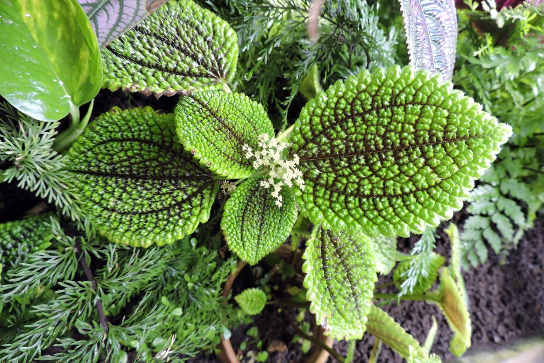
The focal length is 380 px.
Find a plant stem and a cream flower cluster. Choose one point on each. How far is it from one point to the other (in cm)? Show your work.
Plant stem: at (72, 129), depth ≈ 16.4 cm
Cream flower cluster: at (275, 165), depth ≈ 17.6 cm
Gap in the image plane ≈ 8.9 cm
Depth gap = 17.6 - 16.4 = 1.2 cm
Straight-line distance = √(gap in the image plane² + depth gap²) = √(8.9² + 1.2²) = 9.0 cm
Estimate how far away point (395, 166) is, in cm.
15.3
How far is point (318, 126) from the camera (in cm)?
16.5
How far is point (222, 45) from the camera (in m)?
0.17
